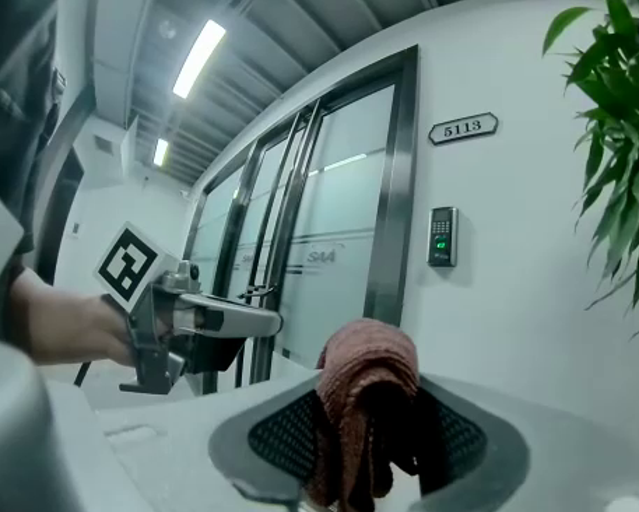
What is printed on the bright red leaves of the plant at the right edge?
The plant's leaves are green, not red, and nothing is visibly printed on them.
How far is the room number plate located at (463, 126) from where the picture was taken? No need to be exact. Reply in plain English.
Depth: 60 centimeters.
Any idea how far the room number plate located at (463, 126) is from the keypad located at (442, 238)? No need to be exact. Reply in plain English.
roughly 47 centimeters
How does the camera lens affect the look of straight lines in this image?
The wide-angle lens makes straight lines, such as the top of the wall, appear curved.
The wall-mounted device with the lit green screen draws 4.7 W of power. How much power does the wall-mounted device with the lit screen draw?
4.7 W
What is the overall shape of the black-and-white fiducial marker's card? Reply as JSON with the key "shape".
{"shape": "square"}
